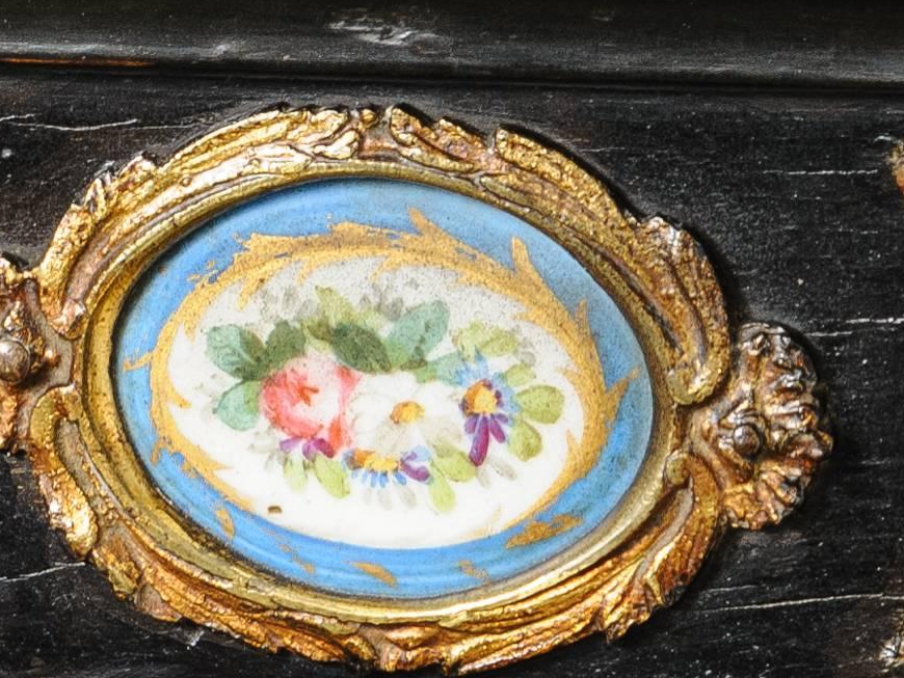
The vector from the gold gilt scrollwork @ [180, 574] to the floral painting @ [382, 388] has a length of 0.030 m.
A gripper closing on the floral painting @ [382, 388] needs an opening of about 0.053 m.
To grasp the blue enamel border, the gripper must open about 0.054 m.
